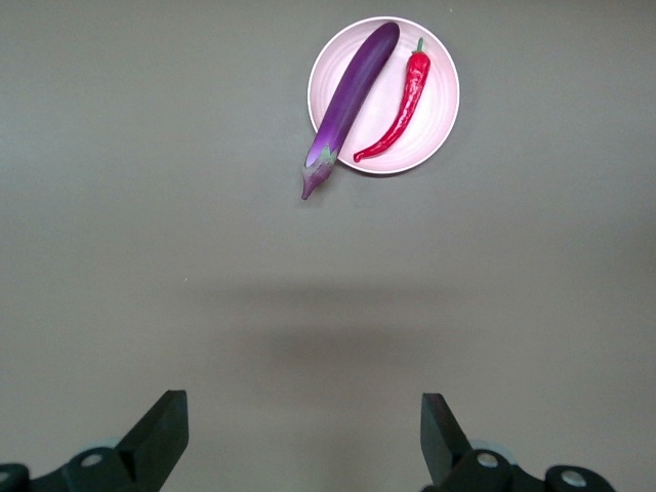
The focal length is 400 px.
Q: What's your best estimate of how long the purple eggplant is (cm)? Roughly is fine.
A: 24 cm.
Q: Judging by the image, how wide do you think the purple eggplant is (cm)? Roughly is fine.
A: The purple eggplant: about 4 cm.
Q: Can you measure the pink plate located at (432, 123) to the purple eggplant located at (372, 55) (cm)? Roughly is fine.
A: Close to 12 cm.
